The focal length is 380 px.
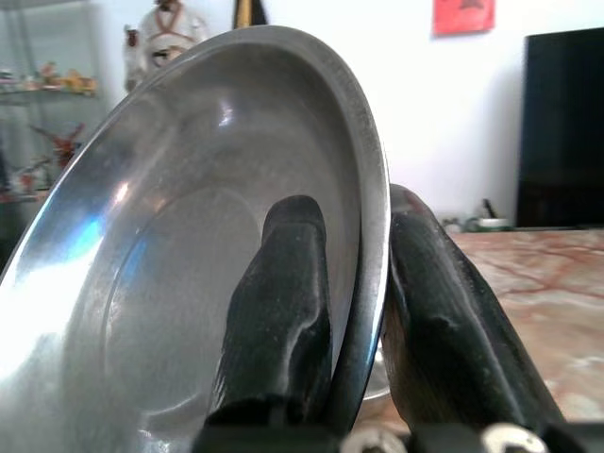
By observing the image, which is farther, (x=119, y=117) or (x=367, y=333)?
(x=119, y=117)

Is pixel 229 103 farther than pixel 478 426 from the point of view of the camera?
Yes

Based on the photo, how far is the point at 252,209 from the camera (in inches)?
5.80

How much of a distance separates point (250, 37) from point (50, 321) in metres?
0.150

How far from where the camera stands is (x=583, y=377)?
0.372 metres

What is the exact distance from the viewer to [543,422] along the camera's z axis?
0.064 metres

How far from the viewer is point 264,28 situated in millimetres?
133

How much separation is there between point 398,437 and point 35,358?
0.163 m

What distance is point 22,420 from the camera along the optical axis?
0.147 m

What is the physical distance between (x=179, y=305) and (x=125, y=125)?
9.4 centimetres

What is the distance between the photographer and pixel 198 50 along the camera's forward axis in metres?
0.155

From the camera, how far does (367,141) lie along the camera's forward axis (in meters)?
0.082

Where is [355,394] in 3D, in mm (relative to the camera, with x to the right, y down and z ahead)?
(9, 30, 66)

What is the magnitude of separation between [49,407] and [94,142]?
0.388 feet

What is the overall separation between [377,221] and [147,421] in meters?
0.122

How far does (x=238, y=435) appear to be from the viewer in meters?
0.068

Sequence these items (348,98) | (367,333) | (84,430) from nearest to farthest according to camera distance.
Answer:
1. (367,333)
2. (348,98)
3. (84,430)

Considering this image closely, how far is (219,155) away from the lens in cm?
16.6

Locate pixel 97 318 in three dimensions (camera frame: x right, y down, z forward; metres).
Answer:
(-0.095, 0.043, 0.173)

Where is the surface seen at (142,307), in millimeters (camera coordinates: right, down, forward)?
(-71, 36, 166)

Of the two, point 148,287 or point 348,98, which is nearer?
point 348,98

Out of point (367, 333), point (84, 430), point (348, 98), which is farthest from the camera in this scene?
point (84, 430)

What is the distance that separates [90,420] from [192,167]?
0.368ft
